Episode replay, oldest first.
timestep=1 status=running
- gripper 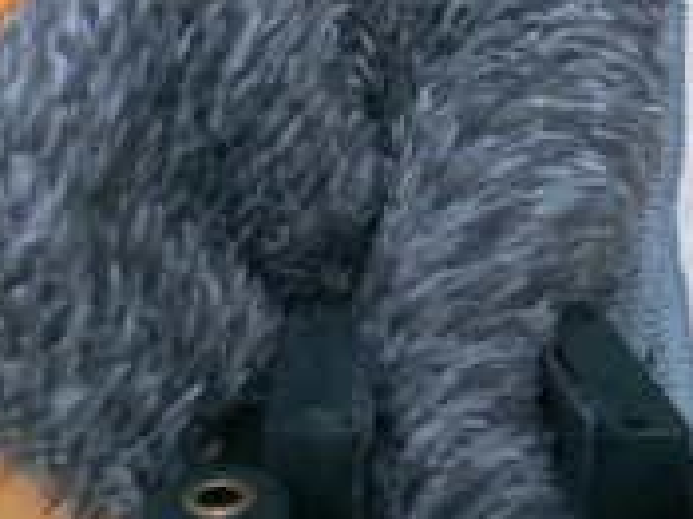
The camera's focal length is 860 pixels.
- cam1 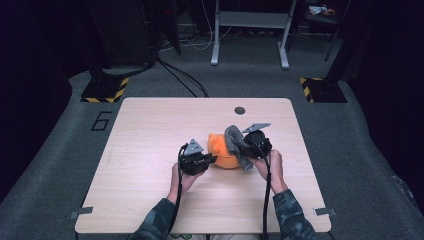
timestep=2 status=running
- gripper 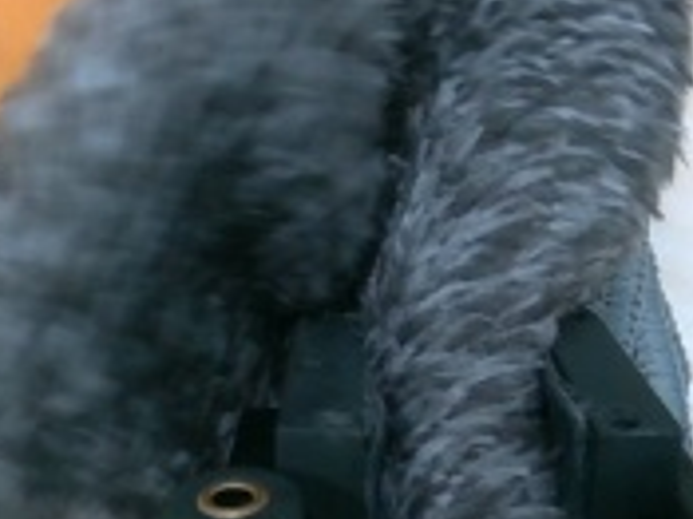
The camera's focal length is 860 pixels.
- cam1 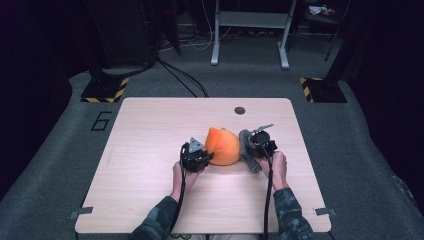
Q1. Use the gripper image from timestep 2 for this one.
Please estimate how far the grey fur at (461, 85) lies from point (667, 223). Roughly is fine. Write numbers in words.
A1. eighty-four millimetres

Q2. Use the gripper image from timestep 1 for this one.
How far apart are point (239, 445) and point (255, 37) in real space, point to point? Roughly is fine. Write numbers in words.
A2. forty-seven millimetres

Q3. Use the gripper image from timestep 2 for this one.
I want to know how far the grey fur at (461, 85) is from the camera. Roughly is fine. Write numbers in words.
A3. ninety-five millimetres

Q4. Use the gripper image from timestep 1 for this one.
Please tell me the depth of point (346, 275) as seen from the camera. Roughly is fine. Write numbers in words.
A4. one hundred fourteen millimetres

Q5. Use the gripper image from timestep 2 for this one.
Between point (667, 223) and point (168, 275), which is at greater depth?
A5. point (667, 223)

